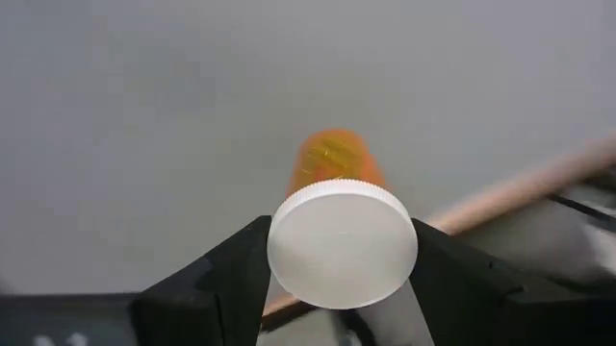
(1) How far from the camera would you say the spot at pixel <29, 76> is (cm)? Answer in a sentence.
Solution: From the lens, the spot at pixel <29, 76> is about 14.4 centimeters away.
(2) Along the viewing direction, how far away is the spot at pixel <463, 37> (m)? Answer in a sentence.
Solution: In this image, the depth of the spot at pixel <463, 37> is roughly 0.180 meters.
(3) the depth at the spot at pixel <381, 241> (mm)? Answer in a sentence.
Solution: The spot at pixel <381, 241> is at a depth of 89 millimeters.
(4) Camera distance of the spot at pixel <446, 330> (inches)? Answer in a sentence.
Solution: The estimated depth of the spot at pixel <446, 330> from the camera is 3.1 inches.
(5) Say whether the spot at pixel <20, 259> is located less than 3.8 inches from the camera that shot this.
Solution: no
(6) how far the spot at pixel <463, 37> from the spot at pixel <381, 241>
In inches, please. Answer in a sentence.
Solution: The segment joining the spot at pixel <463, 37> and the spot at pixel <381, 241> has a length of 5.9 inches.
